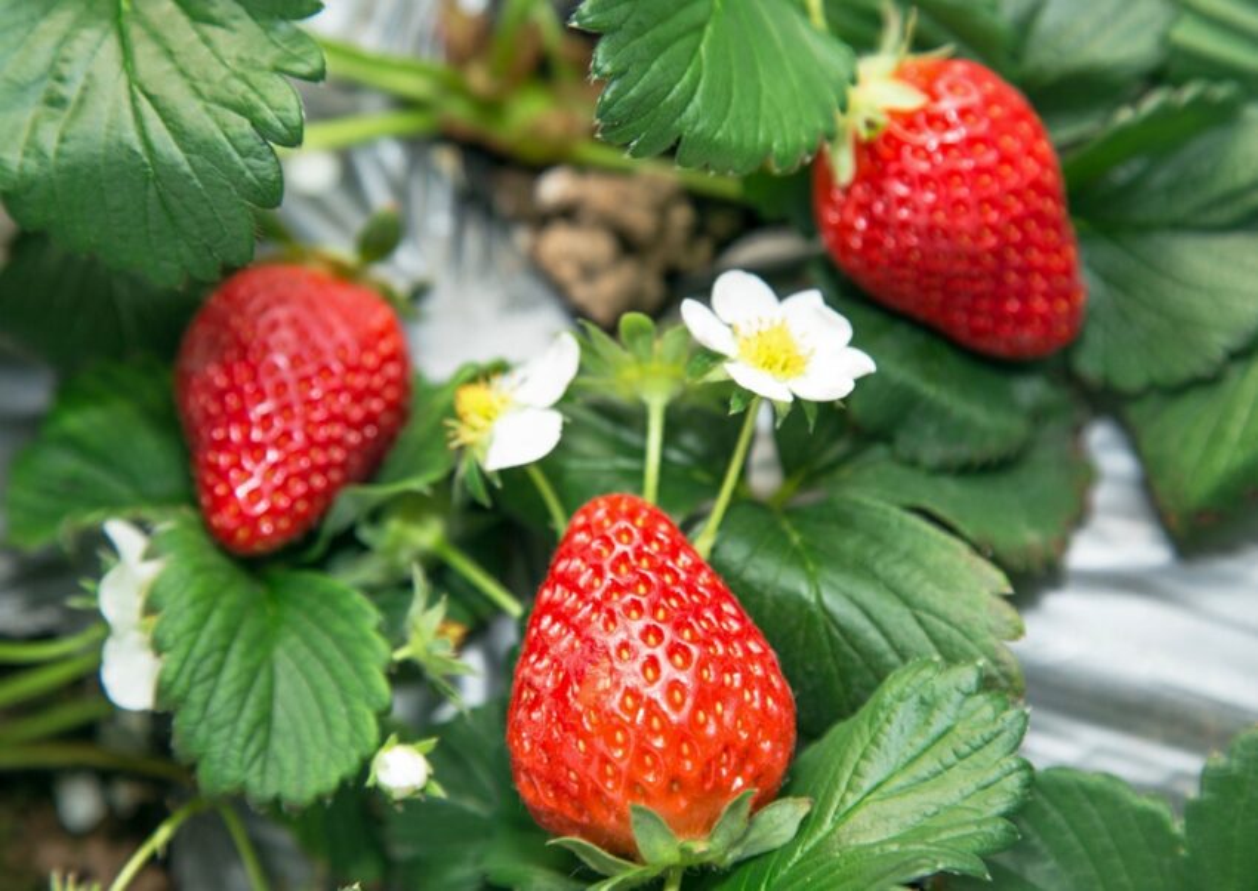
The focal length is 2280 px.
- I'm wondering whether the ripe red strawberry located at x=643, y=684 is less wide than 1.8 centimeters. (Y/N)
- N
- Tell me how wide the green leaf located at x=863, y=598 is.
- It measures about 4.4 centimeters.
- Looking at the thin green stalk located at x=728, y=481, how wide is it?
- Probably around 0.2 centimeters.
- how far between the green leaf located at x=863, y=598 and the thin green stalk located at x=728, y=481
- Roughly 2.6 centimeters.
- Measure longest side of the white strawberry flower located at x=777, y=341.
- 2.6 centimeters end to end.
